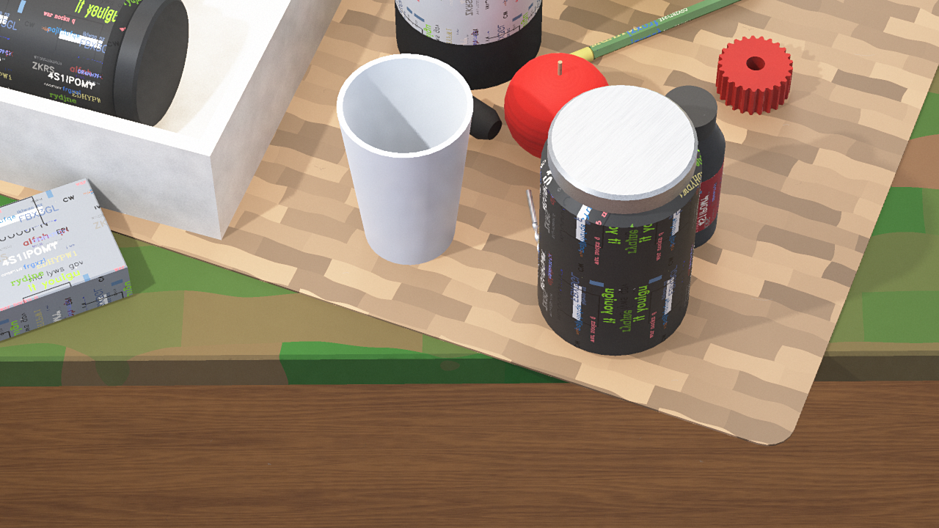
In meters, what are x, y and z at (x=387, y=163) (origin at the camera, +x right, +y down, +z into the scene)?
(-0.043, -0.053, 1.357)

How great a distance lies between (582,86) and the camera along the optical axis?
1449 mm

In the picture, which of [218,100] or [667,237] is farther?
[218,100]

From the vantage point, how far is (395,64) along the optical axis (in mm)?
1396

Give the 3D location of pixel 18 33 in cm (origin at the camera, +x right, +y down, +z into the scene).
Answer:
(-25.5, -13.0, 144.7)

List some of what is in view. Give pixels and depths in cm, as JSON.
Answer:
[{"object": "jar", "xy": [618, 219], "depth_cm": 130.7}]

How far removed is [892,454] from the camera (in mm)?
2182

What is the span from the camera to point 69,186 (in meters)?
1.45

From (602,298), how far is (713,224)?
11.8cm

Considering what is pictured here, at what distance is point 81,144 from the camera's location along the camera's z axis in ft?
4.68

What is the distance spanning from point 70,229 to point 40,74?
94mm

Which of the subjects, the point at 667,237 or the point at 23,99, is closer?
the point at 667,237

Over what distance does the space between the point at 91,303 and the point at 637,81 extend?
0.35 meters

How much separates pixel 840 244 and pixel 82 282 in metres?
0.42

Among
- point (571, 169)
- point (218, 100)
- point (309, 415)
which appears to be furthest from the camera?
point (309, 415)

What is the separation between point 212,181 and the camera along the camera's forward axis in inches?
55.64

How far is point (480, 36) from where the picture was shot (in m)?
1.49

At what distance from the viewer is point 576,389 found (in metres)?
2.23
